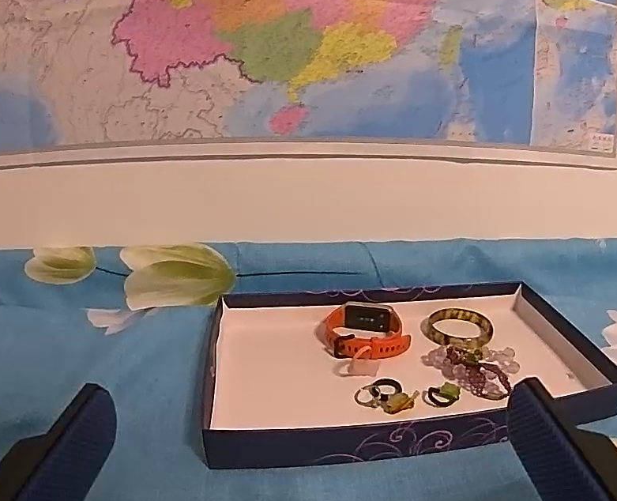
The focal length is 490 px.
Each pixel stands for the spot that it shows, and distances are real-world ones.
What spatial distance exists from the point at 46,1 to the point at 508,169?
552 mm

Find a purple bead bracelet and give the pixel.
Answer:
(473, 367)

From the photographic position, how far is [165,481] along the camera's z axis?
10.00 inches

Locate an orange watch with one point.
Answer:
(365, 332)

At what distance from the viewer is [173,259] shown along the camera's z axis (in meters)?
0.503

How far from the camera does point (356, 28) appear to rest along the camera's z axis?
1.502 ft

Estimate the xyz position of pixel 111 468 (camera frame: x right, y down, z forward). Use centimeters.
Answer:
(-12.0, 13.3, 25.7)

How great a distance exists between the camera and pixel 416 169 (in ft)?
1.687

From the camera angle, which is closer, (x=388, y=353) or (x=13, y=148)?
(x=388, y=353)

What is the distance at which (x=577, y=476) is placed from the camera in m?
0.070

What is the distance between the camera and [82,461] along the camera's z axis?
86 mm

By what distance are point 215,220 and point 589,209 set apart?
459 millimetres

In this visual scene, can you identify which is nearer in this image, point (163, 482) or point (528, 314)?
point (163, 482)

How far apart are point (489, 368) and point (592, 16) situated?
0.443 metres

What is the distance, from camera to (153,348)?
38.9 centimetres

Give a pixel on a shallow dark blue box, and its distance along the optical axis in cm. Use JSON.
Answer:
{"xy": [353, 444], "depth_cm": 27.0}

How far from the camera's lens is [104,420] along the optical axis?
0.099m

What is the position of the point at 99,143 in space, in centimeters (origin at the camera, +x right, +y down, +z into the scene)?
(-22.4, -11.4, 47.7)

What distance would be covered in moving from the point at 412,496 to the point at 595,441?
0.202 m

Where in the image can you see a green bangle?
(457, 325)

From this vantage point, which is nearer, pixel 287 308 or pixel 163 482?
pixel 163 482
